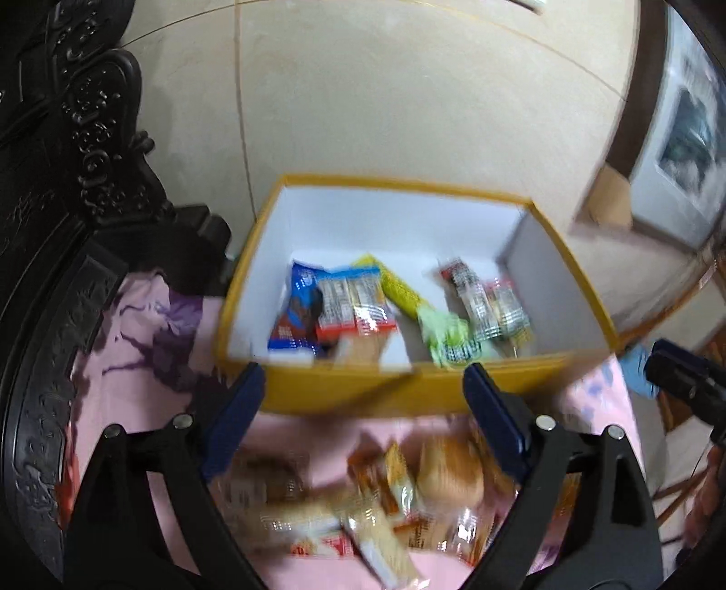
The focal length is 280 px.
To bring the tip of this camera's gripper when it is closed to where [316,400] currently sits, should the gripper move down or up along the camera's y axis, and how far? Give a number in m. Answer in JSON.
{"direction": "down", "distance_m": 0.044}

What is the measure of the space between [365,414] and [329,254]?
0.220 m

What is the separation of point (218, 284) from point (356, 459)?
0.242m

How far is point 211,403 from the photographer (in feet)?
0.256

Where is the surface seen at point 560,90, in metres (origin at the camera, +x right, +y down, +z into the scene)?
(0.231, -0.231, 0.198)

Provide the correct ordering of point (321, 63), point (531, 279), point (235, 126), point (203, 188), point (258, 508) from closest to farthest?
1. point (258, 508)
2. point (321, 63)
3. point (235, 126)
4. point (203, 188)
5. point (531, 279)

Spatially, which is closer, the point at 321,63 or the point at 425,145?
the point at 321,63

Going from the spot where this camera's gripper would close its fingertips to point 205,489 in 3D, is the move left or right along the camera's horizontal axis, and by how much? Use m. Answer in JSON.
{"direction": "left", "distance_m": 0.037}

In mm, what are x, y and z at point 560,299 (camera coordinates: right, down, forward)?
(226, 11, 261)

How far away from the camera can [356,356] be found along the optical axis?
0.230 meters

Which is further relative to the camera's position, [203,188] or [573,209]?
[573,209]

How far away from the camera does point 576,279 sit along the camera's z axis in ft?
0.760

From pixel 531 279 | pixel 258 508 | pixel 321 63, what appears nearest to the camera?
pixel 258 508

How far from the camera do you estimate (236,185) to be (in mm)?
298

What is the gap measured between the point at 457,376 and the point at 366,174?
241 millimetres

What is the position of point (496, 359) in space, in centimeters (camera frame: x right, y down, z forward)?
(14.9, 7.8, 27.9)

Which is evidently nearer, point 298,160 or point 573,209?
point 298,160

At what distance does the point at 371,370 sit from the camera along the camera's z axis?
0.484ft

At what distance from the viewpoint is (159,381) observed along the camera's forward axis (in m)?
0.234

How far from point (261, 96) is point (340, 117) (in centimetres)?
8.7

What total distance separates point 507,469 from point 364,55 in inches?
12.22

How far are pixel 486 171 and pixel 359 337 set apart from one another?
24.8 cm

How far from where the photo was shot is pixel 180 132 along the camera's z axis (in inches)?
9.14

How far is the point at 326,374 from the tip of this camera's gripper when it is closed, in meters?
0.028

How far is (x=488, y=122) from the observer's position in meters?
0.246

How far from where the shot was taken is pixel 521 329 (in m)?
0.279

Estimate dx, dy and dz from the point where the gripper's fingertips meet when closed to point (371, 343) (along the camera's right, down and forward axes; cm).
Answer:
(0.8, 1.1, 10.7)
